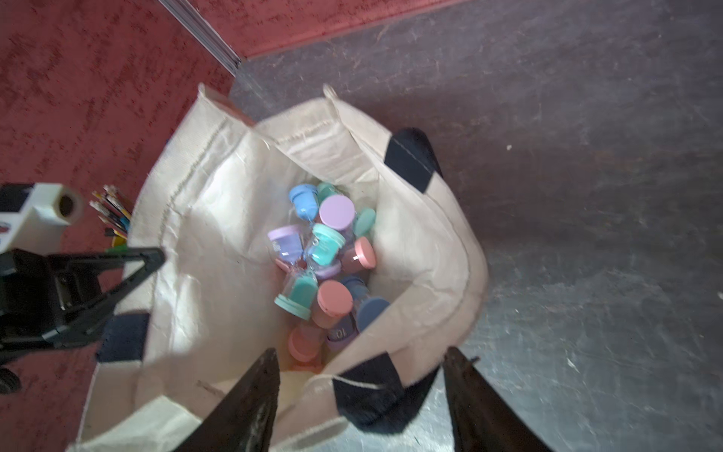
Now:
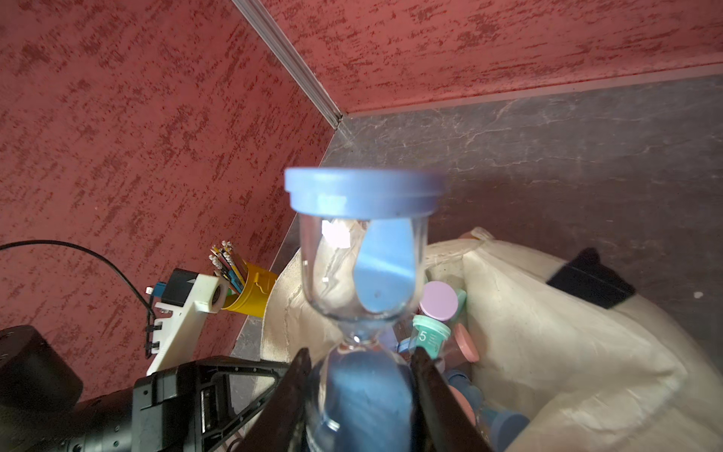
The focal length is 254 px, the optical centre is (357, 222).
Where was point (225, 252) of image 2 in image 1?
[109, 196]
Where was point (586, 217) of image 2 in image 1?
[443, 109]
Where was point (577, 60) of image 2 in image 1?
out of view
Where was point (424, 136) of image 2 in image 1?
[319, 67]
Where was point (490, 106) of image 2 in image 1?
[372, 30]
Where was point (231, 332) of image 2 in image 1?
hidden
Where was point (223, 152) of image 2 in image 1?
[93, 97]
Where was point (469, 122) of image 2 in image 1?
[356, 47]
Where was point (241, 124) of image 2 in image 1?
[111, 64]
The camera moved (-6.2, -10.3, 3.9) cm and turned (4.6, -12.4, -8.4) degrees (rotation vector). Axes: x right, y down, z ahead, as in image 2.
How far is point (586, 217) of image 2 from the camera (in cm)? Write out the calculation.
In image 1: (443, 109)
Lens distortion: small, but non-square pixels can throw off triangulation
Depth ≈ 33.6 cm
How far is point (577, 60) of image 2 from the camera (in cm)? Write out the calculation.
In image 1: out of view, so can't triangulate
Depth ≈ 40.9 cm
